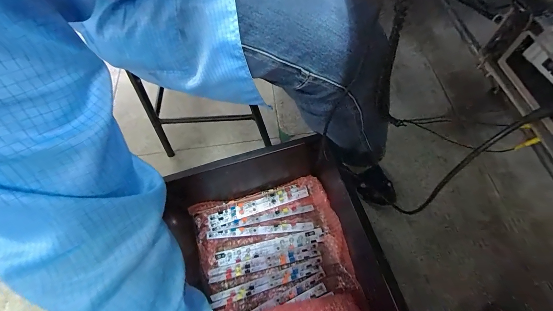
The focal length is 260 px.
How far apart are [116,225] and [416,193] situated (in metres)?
0.767

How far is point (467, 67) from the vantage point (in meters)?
0.968

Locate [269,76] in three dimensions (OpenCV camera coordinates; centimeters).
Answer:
(-1.1, -11.8, 38.2)

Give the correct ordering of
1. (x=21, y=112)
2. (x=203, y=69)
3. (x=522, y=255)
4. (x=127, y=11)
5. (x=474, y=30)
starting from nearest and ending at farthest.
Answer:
(x=21, y=112)
(x=127, y=11)
(x=203, y=69)
(x=522, y=255)
(x=474, y=30)

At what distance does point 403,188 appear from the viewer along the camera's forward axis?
76.0 cm

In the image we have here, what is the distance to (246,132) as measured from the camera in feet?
2.843

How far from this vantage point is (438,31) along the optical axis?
1052mm

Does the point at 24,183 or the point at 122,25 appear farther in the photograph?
the point at 122,25

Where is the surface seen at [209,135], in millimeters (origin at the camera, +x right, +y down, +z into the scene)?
(-231, -70, 887)

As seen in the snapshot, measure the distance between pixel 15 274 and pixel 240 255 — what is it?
21.02 inches

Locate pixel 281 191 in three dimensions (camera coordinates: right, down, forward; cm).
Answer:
(1.4, 10.4, 73.8)

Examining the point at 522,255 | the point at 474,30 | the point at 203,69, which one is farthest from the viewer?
the point at 474,30

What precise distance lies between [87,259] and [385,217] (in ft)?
2.280

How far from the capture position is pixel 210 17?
12.47 inches

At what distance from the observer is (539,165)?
75.5 cm

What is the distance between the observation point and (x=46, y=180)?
0.163 meters

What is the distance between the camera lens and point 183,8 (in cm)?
31.1

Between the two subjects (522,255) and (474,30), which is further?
(474,30)

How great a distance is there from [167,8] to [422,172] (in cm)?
76.0

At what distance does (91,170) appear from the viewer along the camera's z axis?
0.173 m

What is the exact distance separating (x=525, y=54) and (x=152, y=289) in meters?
0.439

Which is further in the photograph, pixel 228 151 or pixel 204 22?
pixel 228 151

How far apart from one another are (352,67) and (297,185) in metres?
0.462
